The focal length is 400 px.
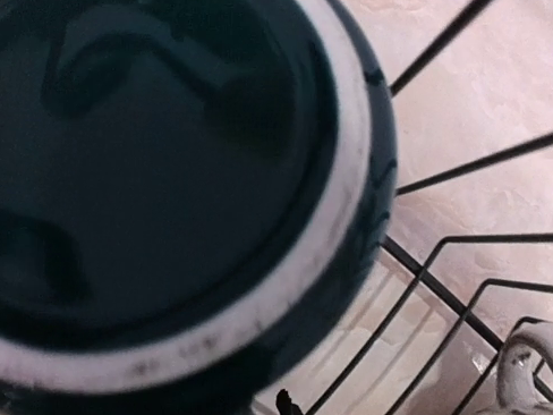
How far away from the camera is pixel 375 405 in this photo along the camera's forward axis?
0.158 meters

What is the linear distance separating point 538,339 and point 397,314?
0.214 ft

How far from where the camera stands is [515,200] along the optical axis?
172mm

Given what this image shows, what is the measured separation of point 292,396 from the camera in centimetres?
15.6

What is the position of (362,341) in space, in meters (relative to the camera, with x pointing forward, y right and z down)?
(0.160, 0.037, 0.056)

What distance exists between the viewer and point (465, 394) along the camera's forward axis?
162mm

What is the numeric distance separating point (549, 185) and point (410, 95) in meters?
0.089

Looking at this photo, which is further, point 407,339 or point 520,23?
point 520,23

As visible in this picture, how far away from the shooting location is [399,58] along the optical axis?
0.173 meters

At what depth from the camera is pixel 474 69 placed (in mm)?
176

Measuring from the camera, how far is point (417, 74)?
17.3cm

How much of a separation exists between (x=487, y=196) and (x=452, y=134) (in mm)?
33

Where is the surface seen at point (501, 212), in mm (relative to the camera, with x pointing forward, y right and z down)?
(171, 107, 2)

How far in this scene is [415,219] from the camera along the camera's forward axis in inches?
6.57

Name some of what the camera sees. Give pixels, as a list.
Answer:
- black mug (118,153)

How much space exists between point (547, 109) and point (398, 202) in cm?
10.9

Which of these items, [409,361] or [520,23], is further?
[520,23]
